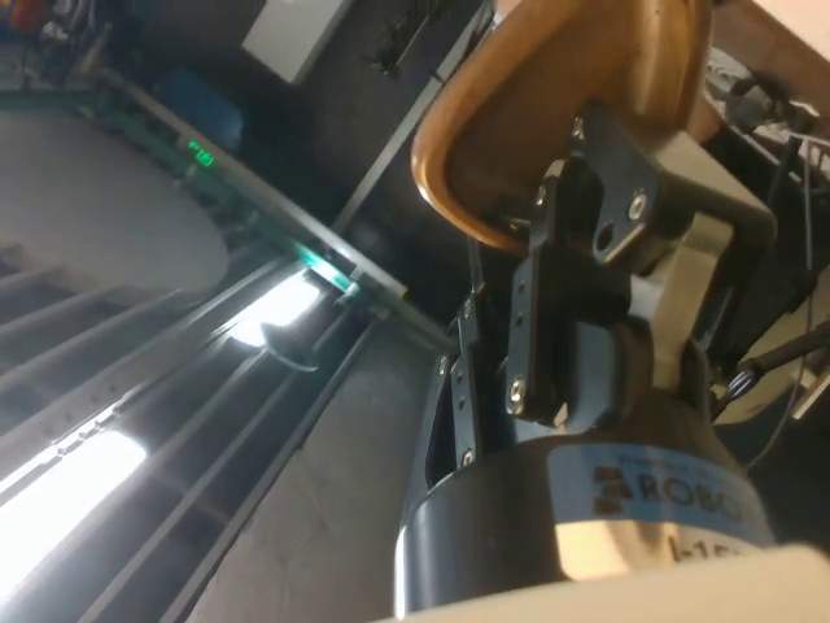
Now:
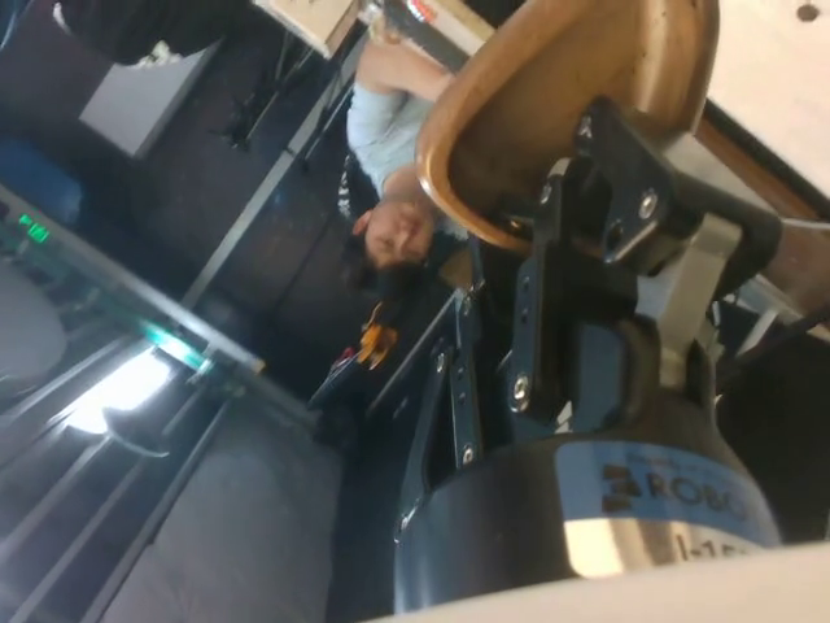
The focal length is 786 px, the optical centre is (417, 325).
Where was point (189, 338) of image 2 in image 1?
[338, 261]
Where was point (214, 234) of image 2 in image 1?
[363, 160]
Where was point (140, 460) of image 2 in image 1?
[292, 373]
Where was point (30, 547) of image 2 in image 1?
[195, 444]
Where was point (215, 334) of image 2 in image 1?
[362, 258]
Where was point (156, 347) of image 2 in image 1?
[308, 268]
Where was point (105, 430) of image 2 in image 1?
[262, 343]
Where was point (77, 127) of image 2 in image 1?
[239, 55]
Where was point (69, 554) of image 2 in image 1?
[228, 453]
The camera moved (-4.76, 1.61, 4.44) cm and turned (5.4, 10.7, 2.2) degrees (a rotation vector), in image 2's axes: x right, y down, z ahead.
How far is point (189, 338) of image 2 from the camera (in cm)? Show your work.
Same point in image 1: (338, 261)
Lens distortion: small
Corrected for the turn = (338, 261) rotated by (-5.4, -10.7, -2.2) degrees = (184, 340)
Disparity in x = 184 − 189 = -5 px, too small to triangulate
Estimated depth ≈ 404.8 cm
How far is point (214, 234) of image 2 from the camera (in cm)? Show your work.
Same point in image 1: (363, 160)
Lens distortion: small
Corrected for the turn = (363, 160) rotated by (-5.4, -10.7, -2.2) degrees = (209, 237)
Disparity in x = 209 − 214 = -5 px, too small to triangulate
Estimated depth ≈ 434.0 cm
